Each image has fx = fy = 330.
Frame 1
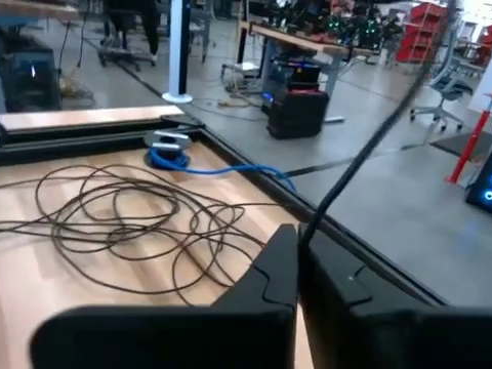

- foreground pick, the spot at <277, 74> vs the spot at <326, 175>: The spot at <326, 175>.
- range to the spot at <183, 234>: 1 ft.
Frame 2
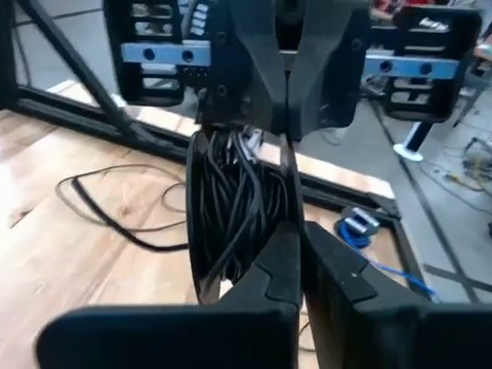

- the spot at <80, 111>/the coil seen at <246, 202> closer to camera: The coil seen at <246, 202>.
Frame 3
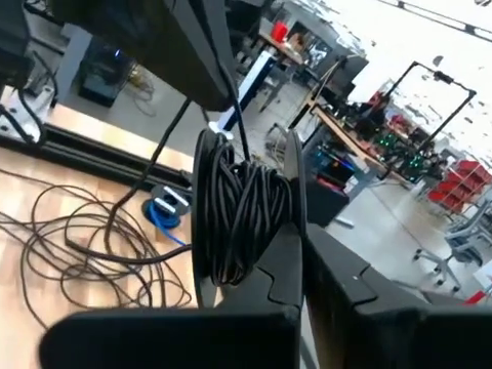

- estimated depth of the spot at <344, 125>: 11 ft.
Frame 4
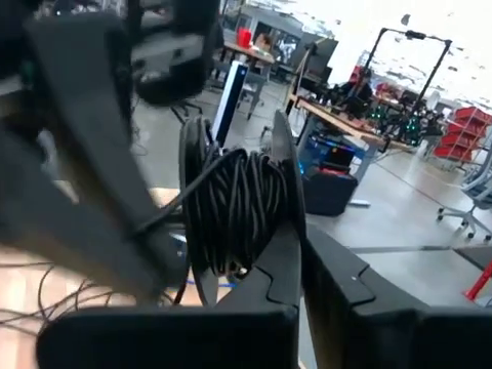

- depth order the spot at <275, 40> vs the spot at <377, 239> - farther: The spot at <275, 40>.
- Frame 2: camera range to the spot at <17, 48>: 2 ft.
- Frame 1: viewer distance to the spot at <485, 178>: 7 ft.
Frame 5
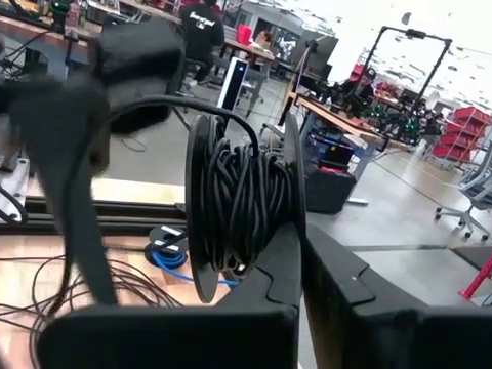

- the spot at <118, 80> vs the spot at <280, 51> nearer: The spot at <118, 80>.
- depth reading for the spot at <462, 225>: 12 ft.
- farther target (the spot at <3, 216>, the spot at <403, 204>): The spot at <403, 204>.
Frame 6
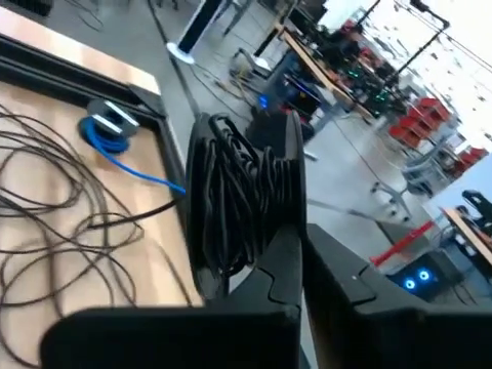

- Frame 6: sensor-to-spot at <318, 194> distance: 10 ft.
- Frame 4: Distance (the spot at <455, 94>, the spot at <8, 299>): 18 ft.
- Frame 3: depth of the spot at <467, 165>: 15 ft.
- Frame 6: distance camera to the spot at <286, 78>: 10 ft.
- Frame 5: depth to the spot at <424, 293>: 7 ft.
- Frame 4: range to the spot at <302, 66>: 11 ft.
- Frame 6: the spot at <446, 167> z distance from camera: 15 ft.
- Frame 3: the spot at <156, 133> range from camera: 8 ft.
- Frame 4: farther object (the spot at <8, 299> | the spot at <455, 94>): The spot at <455, 94>.
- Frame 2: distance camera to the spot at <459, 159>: 11 ft.
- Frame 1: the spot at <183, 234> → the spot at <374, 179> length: 7 ft.
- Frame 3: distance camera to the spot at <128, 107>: 9 ft.
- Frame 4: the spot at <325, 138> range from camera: 11 ft.
